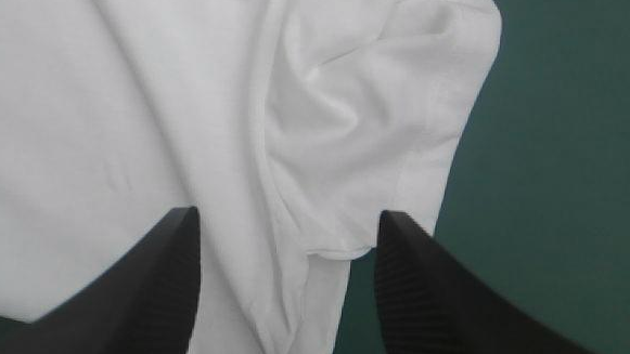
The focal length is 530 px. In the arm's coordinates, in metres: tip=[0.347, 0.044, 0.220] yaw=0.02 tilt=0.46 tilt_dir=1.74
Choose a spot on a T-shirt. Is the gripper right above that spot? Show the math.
T-shirt: pixel (259, 50)
Going straight down, the gripper lands at: (303, 199)
Gap right in the image ~ -0.024 m
Gap up in the image ~ 0.072 m
Image right, in the arm's axes = (cos(yaw), sin(yaw)) = (cos(0.02), sin(0.02)) = (1.000, 0.020)
Image up, in the arm's axes = (-sin(yaw), cos(yaw)) = (-0.020, 1.000)
Move = gap right * image right + gap up * image up = -0.024 * (1.000, 0.020) + 0.072 * (-0.020, 1.000) = (-0.025, 0.072) m
Goal = tip + move = (0.347, 0.044) + (-0.025, 0.072) = (0.322, 0.116) m
Distance to move = sqrt((-0.025)**2 + 0.072**2) = 0.076 m
Lined up (within 0.02 m)? 0.076 >= 0.02, so no
